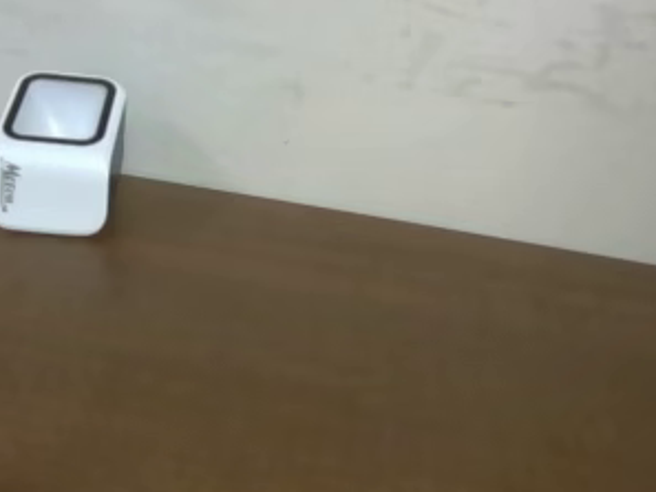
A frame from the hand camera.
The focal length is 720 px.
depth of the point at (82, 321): 0.428 meters
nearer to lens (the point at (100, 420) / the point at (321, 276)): The point at (100, 420)
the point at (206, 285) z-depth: 0.491 meters
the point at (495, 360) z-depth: 0.465 meters
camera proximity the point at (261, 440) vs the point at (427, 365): The point at (261, 440)
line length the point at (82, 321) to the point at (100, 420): 0.093 meters
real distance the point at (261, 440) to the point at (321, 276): 0.188 meters
